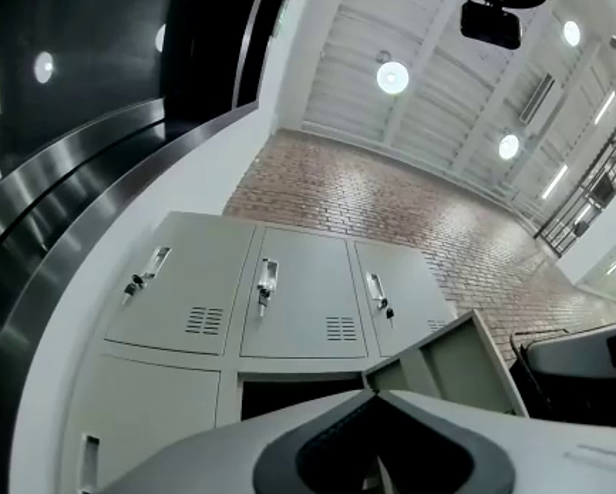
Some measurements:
Question: Could you figure out which of the spot at pixel 413,209 and the spot at pixel 448,108 is farther away? Answer in a sentence.
Answer: That would be the spot at pixel 448,108.

Question: Could you tell me how far apart the spot at pixel 457,400 and the spot at pixel 340,100 really are? Tell me briefly.
Answer: Estimated: 399 centimetres.

Question: what is distance of the spot at pixel 340,100 to the camera
Tell me briefly.
Answer: Close to 322 centimetres.

